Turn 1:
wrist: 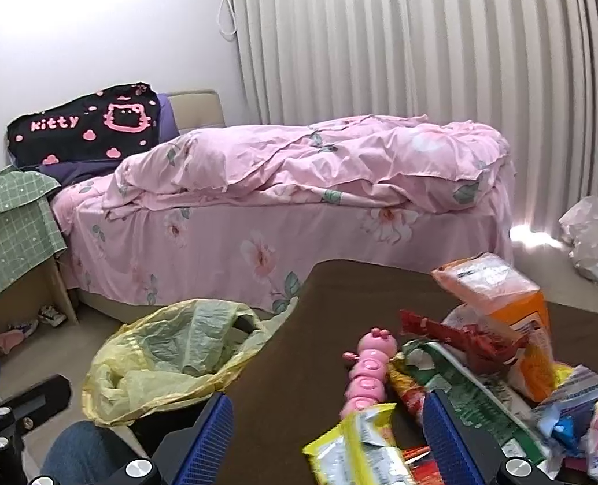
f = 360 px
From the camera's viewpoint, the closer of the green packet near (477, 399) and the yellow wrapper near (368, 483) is the yellow wrapper.
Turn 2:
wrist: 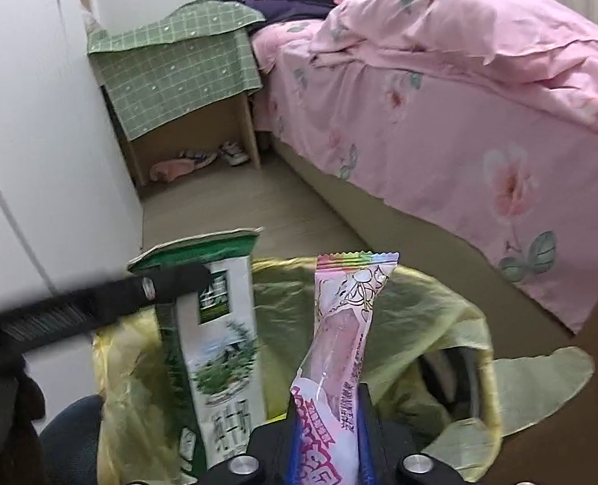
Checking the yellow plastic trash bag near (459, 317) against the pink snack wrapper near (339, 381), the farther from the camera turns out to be the yellow plastic trash bag.
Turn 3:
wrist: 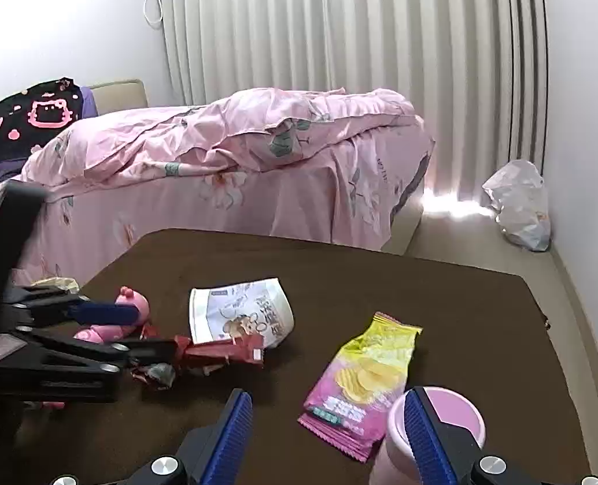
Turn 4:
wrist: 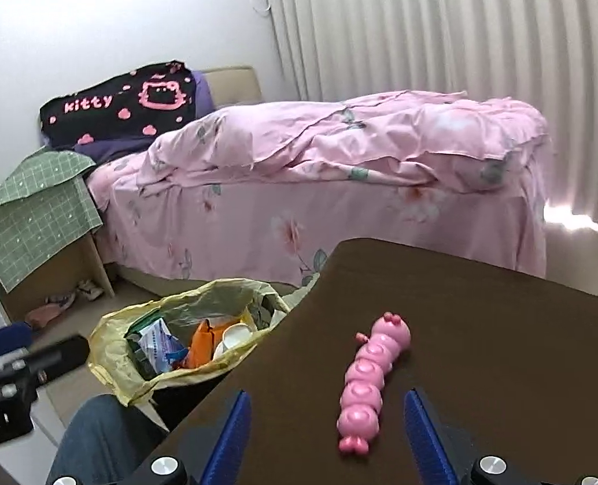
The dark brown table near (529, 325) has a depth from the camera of 34 cm.
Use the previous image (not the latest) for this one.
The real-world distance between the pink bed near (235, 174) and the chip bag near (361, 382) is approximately 44 cm.
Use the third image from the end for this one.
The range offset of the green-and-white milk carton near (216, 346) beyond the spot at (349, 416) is 11 cm.
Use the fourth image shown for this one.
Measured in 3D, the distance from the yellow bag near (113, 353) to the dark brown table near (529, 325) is 52 cm.
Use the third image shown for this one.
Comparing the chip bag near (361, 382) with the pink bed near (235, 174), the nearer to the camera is the chip bag.
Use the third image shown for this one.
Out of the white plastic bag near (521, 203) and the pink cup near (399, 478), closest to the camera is the pink cup.
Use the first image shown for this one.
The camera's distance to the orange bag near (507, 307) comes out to 22 cm.
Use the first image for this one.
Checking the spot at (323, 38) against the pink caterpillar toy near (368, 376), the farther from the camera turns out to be the spot at (323, 38).
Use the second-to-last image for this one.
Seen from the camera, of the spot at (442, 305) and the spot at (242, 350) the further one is the spot at (442, 305).
